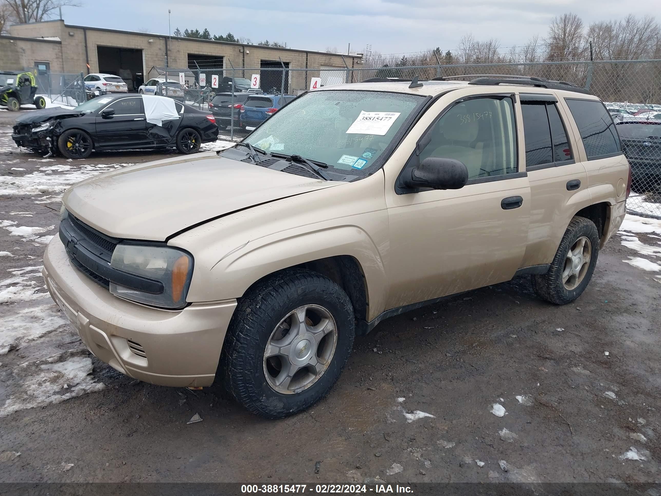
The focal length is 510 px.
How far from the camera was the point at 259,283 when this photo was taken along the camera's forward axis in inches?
103

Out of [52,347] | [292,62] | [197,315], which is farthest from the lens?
[292,62]

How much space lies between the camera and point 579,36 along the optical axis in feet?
69.3

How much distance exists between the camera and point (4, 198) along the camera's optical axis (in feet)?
25.3

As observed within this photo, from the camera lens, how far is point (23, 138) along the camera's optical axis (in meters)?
11.6

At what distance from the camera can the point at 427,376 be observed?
3.38 meters

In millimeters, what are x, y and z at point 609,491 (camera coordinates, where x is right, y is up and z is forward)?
(1341, -1172, 2453)

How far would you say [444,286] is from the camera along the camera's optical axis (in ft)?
11.4

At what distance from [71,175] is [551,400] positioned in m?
9.61

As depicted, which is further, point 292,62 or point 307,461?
point 292,62

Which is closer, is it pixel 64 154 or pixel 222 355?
pixel 222 355

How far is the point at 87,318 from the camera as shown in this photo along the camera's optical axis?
2.51 metres

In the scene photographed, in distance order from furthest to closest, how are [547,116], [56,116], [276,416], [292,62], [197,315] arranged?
[292,62] → [56,116] → [547,116] → [276,416] → [197,315]

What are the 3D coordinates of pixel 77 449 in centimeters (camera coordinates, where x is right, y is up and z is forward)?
(-126, -101, 255)

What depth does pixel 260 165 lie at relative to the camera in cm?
335

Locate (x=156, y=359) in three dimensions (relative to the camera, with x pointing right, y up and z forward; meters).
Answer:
(-0.80, -0.51, 2.36)

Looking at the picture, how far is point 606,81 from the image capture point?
1039cm

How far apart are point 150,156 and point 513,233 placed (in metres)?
11.1

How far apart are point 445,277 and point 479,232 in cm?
39

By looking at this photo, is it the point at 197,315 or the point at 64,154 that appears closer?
the point at 197,315

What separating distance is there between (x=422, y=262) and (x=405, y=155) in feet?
2.22

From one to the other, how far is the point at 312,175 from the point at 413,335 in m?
1.63

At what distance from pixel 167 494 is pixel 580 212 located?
4080mm
